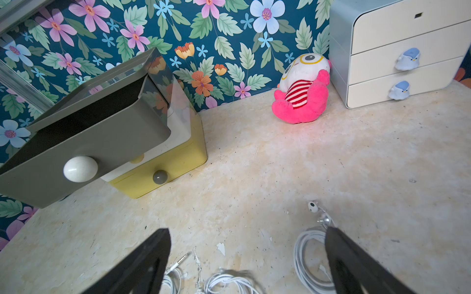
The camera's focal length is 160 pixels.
Prompt: How far apart are the jaw tips and the knob seen at (81, 167) in centimetres?
Response: 21.1 centimeters

Prompt: need to line the fingers up with the white plastic drawer seen at (429, 78), which way, left or right?
Response: Right

Prompt: Measure how far the white plastic drawer seen at (429, 78) sits above or below the gripper's centerline in the wrist view. Use centimetres.
Response: Up: 5.4 centimeters

Prompt: Is the white plastic drawer seen at (429, 78) beyond where the jaws end up after a 10 centimeters advance along their pointing direction?
Response: Yes

